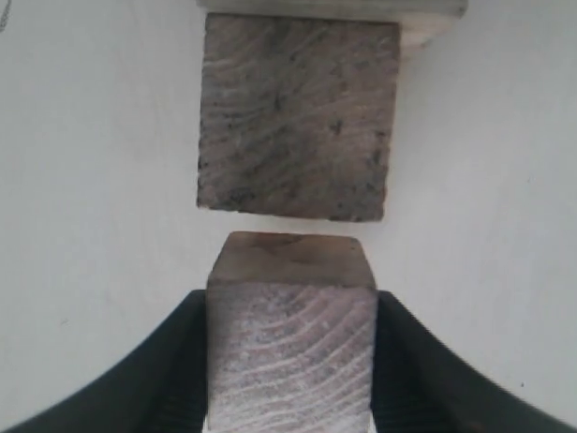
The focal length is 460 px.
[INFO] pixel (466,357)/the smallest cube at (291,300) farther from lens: pixel (466,357)
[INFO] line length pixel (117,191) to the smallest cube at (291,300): 10.3 cm
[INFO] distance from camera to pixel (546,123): 15.6 cm
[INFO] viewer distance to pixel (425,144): 16.1 cm
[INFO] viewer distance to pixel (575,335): 16.8 cm
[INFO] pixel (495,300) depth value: 16.8 cm
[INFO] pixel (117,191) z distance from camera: 17.3 cm
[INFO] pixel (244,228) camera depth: 17.2 cm
